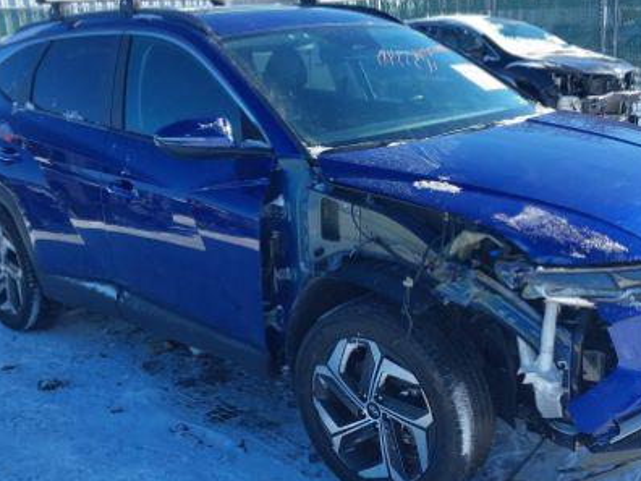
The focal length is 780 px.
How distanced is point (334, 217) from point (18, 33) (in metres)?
3.22

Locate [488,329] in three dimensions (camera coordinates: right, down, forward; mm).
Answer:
(607, 323, 2769)

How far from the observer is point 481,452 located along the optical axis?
279 cm

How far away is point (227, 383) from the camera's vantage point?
430 cm

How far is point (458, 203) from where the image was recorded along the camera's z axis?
2.69 metres

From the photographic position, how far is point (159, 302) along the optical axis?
3.95m

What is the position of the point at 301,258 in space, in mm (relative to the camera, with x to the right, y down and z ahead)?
(-76, 75, 3234)

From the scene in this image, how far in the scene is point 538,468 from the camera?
3229 millimetres

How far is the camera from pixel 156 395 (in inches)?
166

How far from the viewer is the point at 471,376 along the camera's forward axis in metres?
2.72

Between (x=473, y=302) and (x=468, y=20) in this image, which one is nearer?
(x=473, y=302)

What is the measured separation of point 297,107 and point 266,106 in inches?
5.5

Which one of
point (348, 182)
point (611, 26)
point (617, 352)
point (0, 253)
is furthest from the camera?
point (611, 26)

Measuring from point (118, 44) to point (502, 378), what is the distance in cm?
269

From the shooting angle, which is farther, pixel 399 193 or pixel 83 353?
pixel 83 353

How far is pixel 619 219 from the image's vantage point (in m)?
2.57

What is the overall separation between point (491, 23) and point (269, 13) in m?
8.42

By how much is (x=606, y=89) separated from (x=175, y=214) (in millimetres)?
8355

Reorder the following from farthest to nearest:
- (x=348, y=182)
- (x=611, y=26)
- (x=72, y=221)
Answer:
(x=611, y=26) > (x=72, y=221) > (x=348, y=182)

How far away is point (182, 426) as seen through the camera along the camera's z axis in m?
3.87

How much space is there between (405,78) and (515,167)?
122 cm

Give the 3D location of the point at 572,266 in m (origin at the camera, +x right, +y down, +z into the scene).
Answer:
(0.81, 0.08, 2.44)

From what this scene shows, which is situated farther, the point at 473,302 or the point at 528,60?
the point at 528,60
